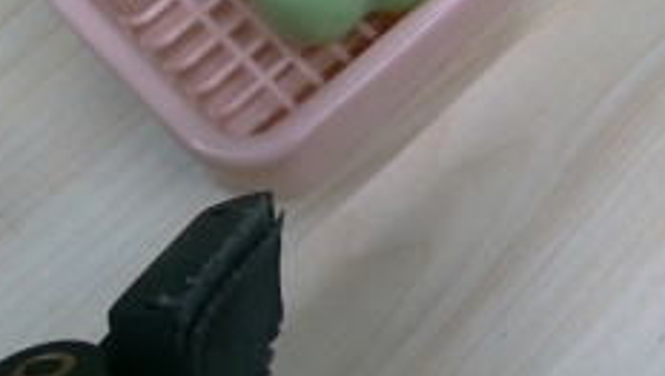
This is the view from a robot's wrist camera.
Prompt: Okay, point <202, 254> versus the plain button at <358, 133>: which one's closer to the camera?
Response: Not in this picture.

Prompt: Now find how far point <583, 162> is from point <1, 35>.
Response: 17 centimeters.

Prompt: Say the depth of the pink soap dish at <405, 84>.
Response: 17 centimeters.

